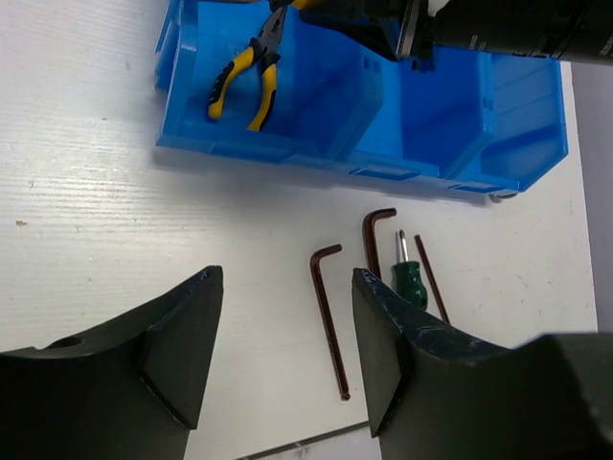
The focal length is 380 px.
how much do we shift the wrist sideways to center the fingers on the blue bin located at column 473, row 125
Report lengths in centimeters.
18.0cm to the right.
The long hex key located at column 316, row 270 sits on which side of the fingers, left or right?
Hmm, right.
how much to nudge the hand left or right for the screwdriver
Report lengths in centimeters.
It's 12.8cm to the right.
Advance the TCP 30cm along its approach direction: would it remain short of the screwdriver? Answer yes or no.
No
How far does the long hex key located at column 316, row 270 lie from the point of view of this shot? Report lengths in centimeters.
The long hex key located at column 316, row 270 sits about 38.8cm away.
